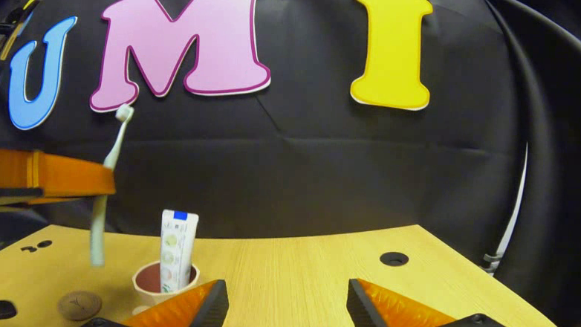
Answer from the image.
> camera to the cup seen at (154, 282) distance pls
Measure in cm.
~20.8 cm
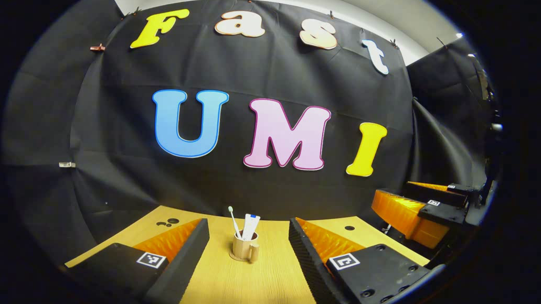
> camera to the tan handled cup seen at (244, 247) distance pls
Measure in cm.
~42.3 cm
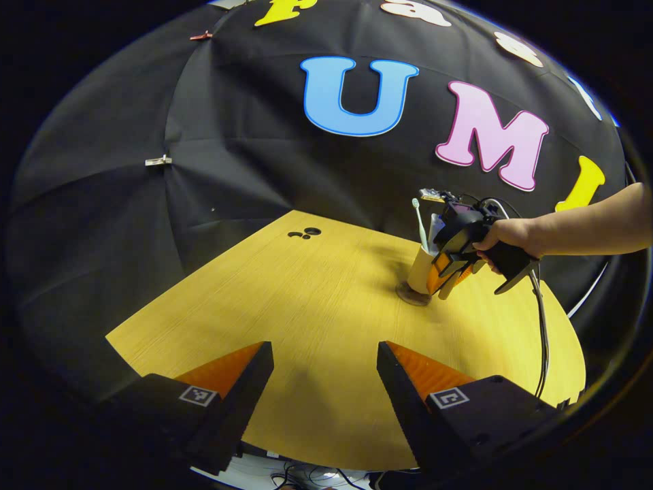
> camera to the worktop seen at (301, 299) distance pls
Measure in cm.
~37.5 cm
